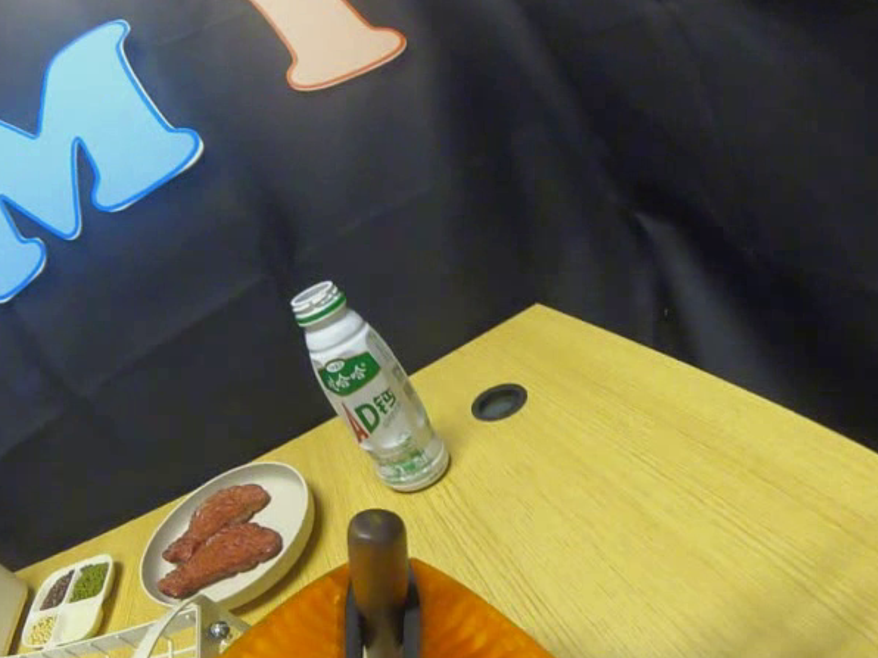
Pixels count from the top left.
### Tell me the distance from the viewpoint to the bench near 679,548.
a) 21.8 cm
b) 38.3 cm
a

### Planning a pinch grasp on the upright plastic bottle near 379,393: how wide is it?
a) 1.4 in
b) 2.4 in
b

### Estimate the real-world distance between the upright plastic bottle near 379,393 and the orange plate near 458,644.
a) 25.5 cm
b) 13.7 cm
a

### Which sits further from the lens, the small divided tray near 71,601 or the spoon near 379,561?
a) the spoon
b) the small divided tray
b

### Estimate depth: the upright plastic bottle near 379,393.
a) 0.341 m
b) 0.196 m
a

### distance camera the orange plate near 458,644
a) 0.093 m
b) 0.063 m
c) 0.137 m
a

